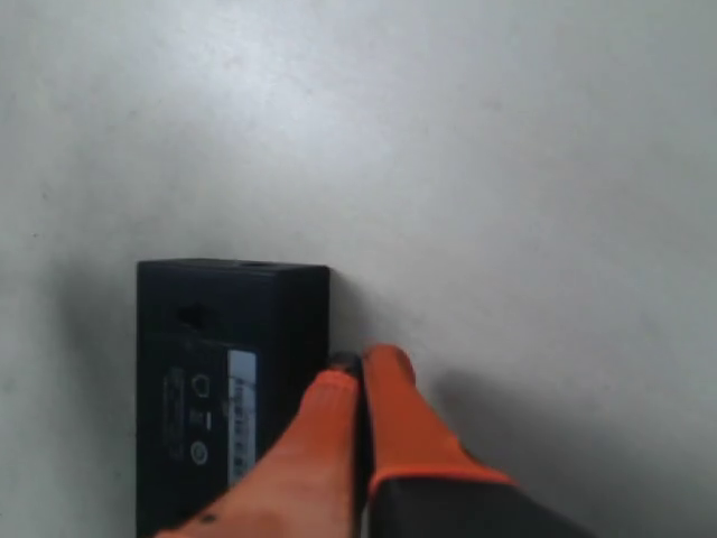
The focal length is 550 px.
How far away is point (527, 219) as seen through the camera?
4.82 inches

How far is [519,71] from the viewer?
0.122m

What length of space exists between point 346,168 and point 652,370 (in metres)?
0.083

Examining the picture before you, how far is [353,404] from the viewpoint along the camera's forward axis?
93 mm

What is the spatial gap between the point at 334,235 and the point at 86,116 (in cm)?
11.8

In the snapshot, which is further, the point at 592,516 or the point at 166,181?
the point at 166,181

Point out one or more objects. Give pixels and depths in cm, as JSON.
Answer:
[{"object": "box", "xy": [203, 371], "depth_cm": 13.1}]

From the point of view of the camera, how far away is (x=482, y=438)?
129 millimetres

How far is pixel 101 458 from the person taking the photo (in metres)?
0.203

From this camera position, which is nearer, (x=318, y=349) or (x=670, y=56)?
(x=670, y=56)

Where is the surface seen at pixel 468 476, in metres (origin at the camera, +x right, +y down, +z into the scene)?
(0.014, 0.030, 0.071)

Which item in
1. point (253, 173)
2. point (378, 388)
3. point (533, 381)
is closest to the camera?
point (378, 388)

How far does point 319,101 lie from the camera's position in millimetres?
148

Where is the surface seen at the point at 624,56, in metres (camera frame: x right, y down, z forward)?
(0.054, -0.037, 0.112)

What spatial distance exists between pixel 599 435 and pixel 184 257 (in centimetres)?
12.7

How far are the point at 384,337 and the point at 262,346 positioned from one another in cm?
3.3

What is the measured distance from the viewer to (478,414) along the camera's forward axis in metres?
0.129

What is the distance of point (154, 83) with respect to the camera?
0.183 metres
